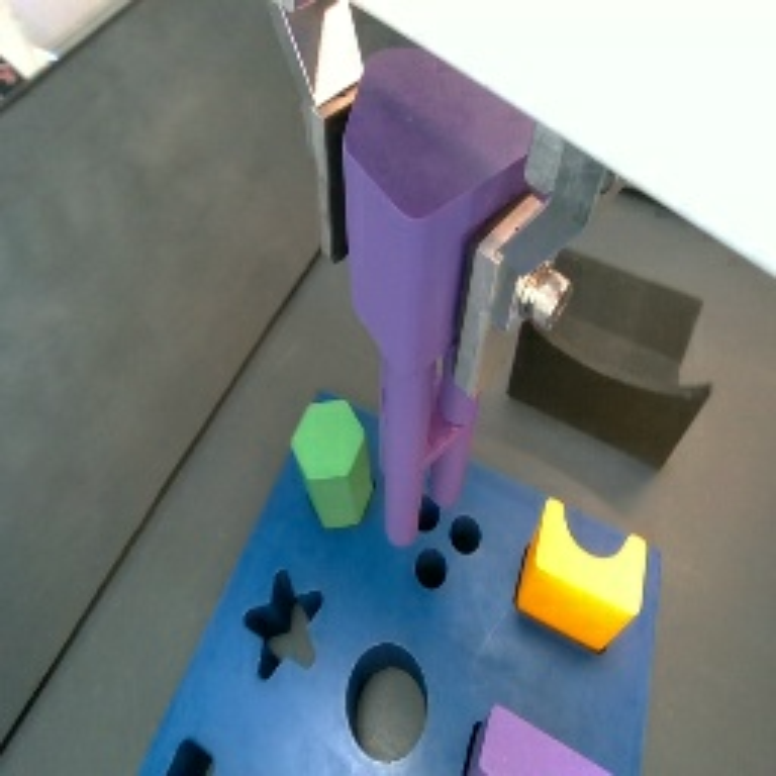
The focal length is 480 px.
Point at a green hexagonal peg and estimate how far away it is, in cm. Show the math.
Location: (328, 444)
Opposite edges: (305, 474), (368, 451)
Apparent size = sqrt((368 - 305)^2 + (474 - 451)^2) = 67 px
True size ≈ 3.6 cm
Depth = focal length * true size / apparent size = 480 * 3.6 / 67 = 25.8 cm
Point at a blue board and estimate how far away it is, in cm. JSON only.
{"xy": [471, 647], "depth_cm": 25.7}
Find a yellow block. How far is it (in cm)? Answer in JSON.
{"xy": [586, 595], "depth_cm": 21.9}
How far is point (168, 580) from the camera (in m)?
0.336
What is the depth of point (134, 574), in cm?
34.1
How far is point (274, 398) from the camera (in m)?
0.399
